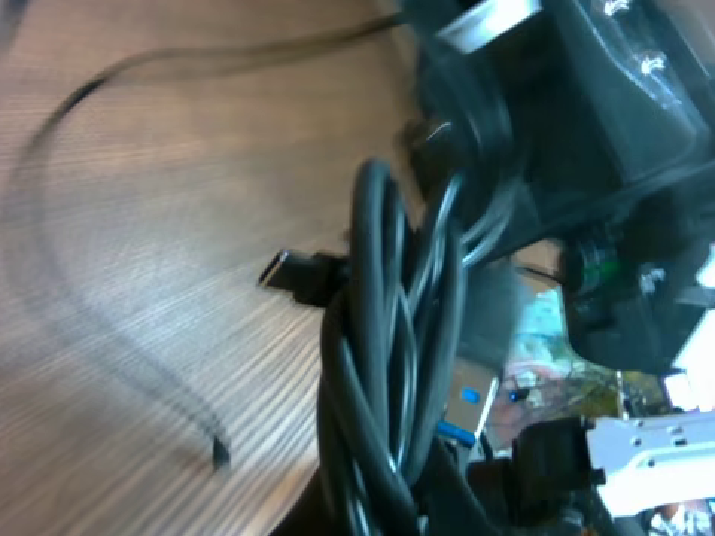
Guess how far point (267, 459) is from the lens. 322 mm
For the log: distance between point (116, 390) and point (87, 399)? 15 mm
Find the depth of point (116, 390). 256 mm
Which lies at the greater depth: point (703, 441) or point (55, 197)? point (703, 441)
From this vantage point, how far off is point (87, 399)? 243 mm
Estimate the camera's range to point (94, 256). 269 mm
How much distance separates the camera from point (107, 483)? 238 mm
